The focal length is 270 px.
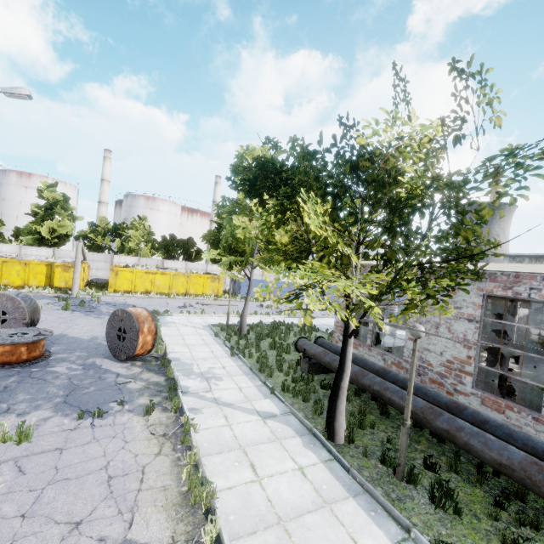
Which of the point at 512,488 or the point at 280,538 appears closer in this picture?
the point at 280,538

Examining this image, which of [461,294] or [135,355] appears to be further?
[135,355]

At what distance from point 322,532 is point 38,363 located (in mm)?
10763

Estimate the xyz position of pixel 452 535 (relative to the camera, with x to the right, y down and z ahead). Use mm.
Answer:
(3206, 4685, 4828)

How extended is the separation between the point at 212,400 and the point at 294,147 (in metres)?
7.82

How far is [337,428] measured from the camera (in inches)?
280

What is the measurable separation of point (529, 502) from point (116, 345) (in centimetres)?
1305

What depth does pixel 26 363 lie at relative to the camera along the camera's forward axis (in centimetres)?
965

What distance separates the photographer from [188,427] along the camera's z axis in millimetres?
6840

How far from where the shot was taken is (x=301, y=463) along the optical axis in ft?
20.4

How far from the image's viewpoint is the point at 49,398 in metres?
7.75

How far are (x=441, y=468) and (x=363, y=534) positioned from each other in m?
3.14

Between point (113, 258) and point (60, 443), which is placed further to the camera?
point (113, 258)

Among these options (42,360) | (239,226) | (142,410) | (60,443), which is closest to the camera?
(60,443)

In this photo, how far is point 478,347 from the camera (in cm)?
895

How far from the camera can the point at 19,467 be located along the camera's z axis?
209 inches

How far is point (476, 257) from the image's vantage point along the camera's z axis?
4.61m

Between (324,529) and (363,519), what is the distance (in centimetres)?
82

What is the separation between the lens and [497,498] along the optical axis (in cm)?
581

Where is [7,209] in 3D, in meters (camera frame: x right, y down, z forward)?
(-50.16, -11.84, 51.53)

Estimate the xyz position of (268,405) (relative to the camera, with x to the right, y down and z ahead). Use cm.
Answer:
(-12, 421, 855)

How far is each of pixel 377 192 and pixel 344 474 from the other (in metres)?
6.00

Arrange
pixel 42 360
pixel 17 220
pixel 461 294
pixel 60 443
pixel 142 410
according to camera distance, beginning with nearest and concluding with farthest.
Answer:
pixel 60 443, pixel 142 410, pixel 461 294, pixel 42 360, pixel 17 220
